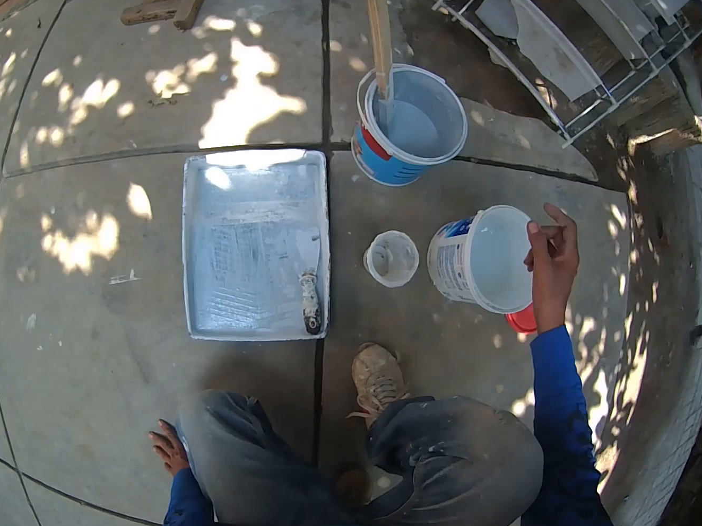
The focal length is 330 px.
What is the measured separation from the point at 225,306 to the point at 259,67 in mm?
547

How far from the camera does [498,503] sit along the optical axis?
222 millimetres

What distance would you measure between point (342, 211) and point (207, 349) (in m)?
0.397

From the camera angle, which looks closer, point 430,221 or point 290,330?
point 290,330

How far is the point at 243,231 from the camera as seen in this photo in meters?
0.608

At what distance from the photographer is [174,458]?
51.9 centimetres

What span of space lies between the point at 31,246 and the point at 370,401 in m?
0.913

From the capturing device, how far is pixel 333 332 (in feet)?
2.211

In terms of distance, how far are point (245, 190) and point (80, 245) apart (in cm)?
42.4

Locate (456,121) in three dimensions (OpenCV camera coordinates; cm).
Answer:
(20.0, -25.6, 53.8)

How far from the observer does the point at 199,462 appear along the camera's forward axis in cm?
41.3

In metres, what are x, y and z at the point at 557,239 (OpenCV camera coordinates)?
(0.296, -0.035, 0.398)

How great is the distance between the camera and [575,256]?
1.186 ft

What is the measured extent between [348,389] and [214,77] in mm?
775

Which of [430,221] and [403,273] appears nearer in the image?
[403,273]

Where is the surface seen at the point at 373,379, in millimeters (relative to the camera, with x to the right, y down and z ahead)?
(49, 228, 619)

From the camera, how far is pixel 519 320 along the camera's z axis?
711 mm

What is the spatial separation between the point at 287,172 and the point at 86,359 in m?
0.640

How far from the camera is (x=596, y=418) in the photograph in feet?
2.539

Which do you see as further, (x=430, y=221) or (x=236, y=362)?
(x=430, y=221)

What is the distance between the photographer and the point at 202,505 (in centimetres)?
38.6
